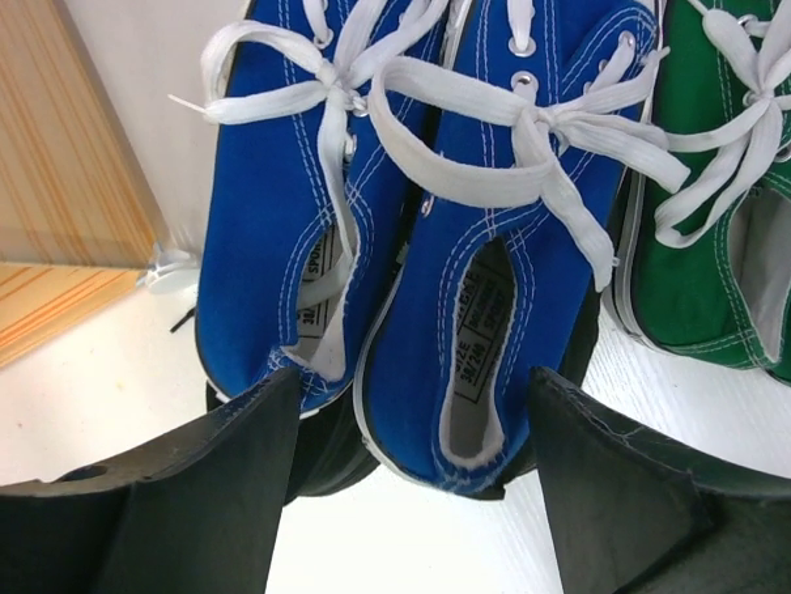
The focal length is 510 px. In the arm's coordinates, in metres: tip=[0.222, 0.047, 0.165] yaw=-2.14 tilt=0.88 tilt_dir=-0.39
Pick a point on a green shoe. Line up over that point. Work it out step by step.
Green shoe: pixel (713, 254)
Going straight down, the gripper lands at: (413, 372)
Error right in the picture ≈ 0.117 m
Error up in the picture ≈ 0.043 m
Picture right, in the arm's axes = (cos(yaw), sin(yaw)) = (cos(-2.14), sin(-2.14)) = (-0.539, -0.842)
Picture up, in the arm's axes = (-sin(yaw), cos(yaw)) = (0.842, -0.539)
Move = error right · picture right + error up · picture up = 0.117 · (-0.539, -0.842) + 0.043 · (0.842, -0.539) = (-0.027, -0.122) m
New position = tip + move = (0.222, 0.047) + (-0.027, -0.122) = (0.195, -0.075) m
Length of the move = √((-0.027)² + (-0.122)²) = 0.125 m
Lined up to begin with (within 0.02 m)? 0.125 ≥ 0.02, so no
